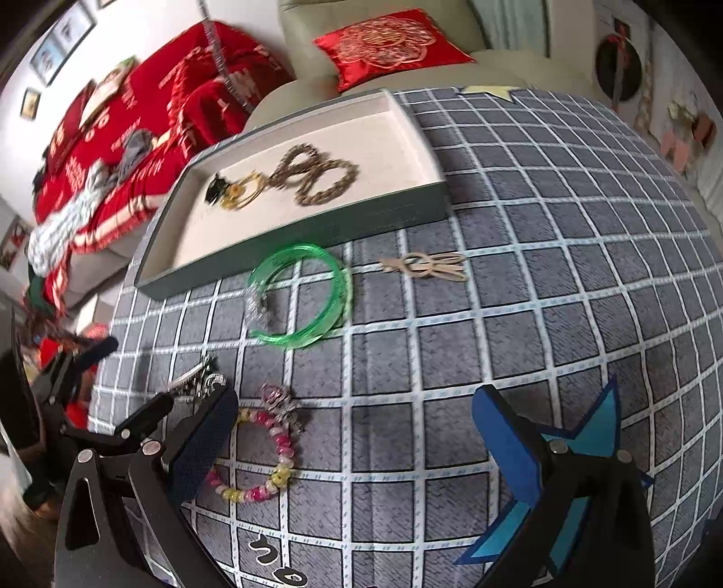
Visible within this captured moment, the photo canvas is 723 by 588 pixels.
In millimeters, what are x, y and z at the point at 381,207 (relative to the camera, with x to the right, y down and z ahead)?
(18, -65, 172)

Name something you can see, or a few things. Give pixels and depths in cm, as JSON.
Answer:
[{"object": "small pale ornament", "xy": [426, 267], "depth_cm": 17.1}]

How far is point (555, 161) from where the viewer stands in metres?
0.185

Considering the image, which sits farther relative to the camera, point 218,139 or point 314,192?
point 218,139

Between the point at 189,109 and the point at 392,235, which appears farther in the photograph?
the point at 189,109

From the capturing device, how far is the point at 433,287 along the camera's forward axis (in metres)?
0.166

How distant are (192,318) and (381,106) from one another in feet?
1.028

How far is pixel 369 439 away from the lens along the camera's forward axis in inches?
5.41

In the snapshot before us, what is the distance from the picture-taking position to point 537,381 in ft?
0.408

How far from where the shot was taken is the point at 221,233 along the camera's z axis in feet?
0.814

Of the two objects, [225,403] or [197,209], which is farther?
[197,209]

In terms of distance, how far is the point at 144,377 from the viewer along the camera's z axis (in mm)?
205

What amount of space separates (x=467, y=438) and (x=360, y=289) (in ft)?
0.365

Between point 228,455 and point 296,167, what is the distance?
0.250 m

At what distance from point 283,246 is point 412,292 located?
0.098 m

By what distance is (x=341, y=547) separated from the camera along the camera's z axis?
112 mm

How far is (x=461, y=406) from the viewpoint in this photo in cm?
13.2

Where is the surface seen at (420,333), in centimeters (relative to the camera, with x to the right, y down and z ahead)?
(3.8, 1.4, 15.6)
